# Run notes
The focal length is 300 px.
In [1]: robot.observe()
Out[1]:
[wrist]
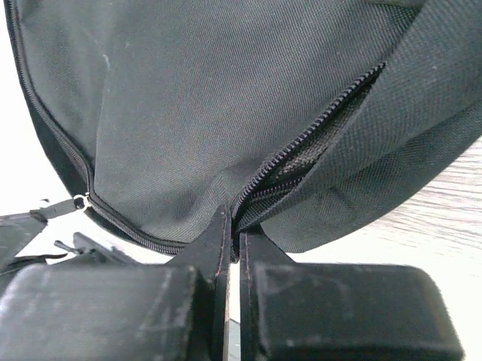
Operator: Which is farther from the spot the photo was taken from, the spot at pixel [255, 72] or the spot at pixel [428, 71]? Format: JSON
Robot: {"estimate": "spot at pixel [255, 72]"}
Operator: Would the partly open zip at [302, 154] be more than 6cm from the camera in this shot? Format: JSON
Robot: {"estimate": true}
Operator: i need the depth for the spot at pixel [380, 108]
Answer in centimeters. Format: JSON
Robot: {"estimate_cm": 9.9}
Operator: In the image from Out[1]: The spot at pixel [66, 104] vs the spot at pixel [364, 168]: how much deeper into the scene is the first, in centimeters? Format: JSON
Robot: {"estimate_cm": 11.1}
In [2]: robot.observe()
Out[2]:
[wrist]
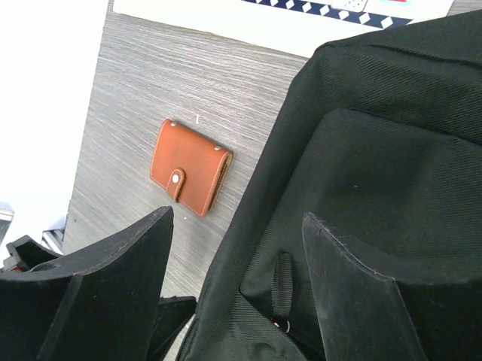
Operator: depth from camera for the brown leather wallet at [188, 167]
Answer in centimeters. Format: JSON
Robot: {"estimate_cm": 33.1}
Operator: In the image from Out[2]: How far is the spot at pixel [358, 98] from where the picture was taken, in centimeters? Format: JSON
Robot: {"estimate_cm": 14.8}
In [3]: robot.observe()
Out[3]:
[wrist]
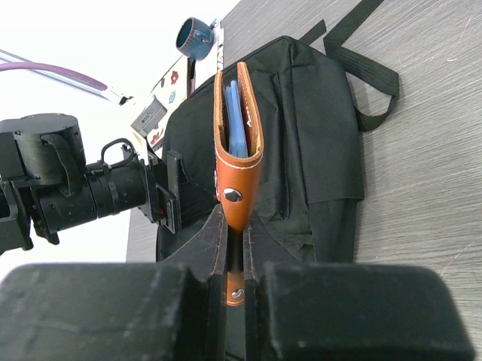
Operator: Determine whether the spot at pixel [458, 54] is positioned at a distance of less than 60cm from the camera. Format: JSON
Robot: {"estimate": true}
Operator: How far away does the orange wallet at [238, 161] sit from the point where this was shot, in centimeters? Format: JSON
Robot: {"estimate_cm": 9.0}
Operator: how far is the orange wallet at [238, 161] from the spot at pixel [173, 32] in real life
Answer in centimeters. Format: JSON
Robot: {"estimate_cm": 77.5}
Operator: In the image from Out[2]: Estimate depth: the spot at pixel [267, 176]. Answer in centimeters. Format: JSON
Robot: {"estimate_cm": 17.5}
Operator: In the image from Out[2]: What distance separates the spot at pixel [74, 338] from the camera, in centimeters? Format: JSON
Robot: {"estimate_cm": 6.7}
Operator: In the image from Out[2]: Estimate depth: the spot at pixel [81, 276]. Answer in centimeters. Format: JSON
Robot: {"estimate_cm": 6.6}
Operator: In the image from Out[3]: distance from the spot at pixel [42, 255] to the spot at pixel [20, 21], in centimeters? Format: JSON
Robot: {"estimate_cm": 58.0}
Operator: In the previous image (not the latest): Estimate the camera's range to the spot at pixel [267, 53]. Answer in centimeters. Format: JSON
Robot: {"estimate_cm": 28.6}
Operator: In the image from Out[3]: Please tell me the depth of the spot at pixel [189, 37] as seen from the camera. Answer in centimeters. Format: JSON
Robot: {"estimate_cm": 64.9}
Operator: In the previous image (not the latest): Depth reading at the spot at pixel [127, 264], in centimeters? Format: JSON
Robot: {"estimate_cm": 9.3}
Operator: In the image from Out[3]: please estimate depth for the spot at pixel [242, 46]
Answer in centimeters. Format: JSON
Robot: {"estimate_cm": 59.3}
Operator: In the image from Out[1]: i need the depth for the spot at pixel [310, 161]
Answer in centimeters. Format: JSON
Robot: {"estimate_cm": 11.9}
